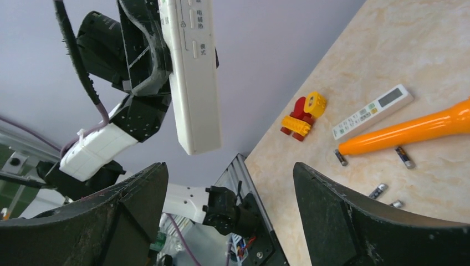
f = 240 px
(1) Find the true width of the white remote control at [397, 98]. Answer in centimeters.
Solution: About 3.7 centimeters across.
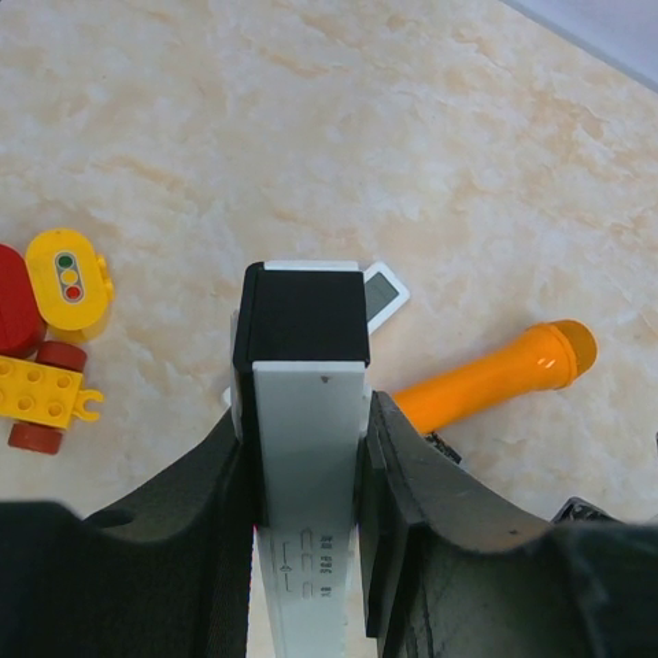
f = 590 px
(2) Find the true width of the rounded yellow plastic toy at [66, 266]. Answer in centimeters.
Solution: About 4.1 centimeters across.
